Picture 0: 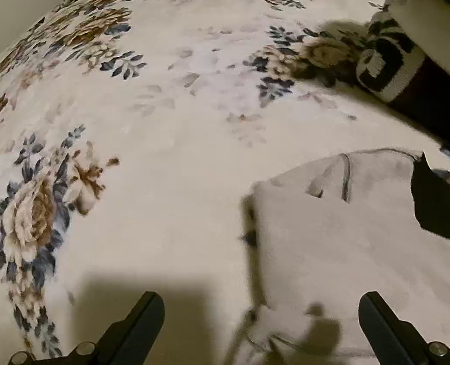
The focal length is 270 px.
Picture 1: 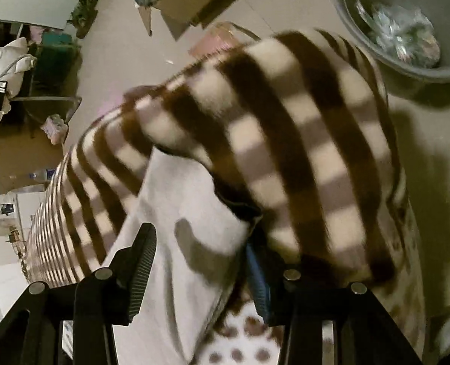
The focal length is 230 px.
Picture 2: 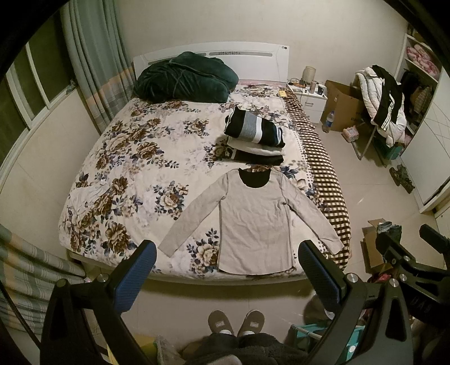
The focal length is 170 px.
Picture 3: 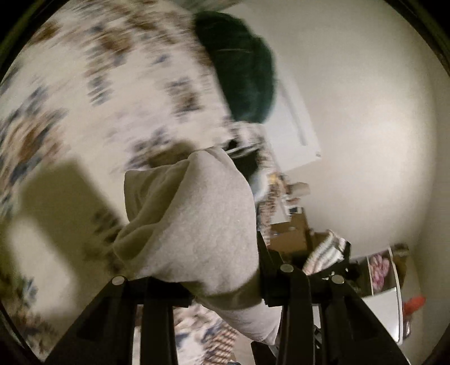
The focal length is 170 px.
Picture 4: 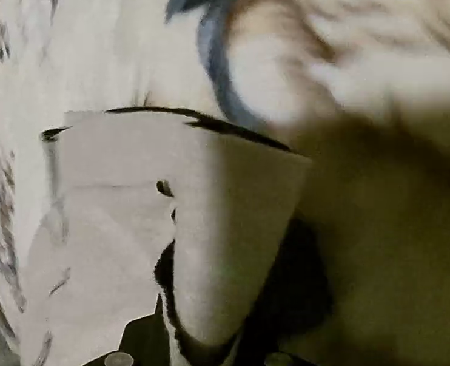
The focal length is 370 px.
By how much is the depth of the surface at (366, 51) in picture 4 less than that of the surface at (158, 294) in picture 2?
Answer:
85.2 centimetres
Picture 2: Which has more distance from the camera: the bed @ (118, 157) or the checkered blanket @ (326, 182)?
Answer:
the bed
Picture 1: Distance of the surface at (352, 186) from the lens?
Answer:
8.0 centimetres
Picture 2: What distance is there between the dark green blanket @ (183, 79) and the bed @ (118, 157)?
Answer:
85.9 centimetres
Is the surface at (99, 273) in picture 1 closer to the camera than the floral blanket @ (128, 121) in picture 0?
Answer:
yes
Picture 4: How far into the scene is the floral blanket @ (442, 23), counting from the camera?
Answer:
7.0 centimetres
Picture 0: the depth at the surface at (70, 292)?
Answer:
18.0 centimetres
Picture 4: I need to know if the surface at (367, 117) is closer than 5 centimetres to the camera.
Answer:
no
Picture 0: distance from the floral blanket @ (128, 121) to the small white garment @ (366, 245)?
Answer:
25.5 centimetres
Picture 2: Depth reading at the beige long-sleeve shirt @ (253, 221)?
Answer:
74.1 centimetres
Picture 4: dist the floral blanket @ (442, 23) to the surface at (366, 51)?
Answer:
2.2 centimetres
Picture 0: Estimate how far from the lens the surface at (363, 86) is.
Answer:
25.7 centimetres
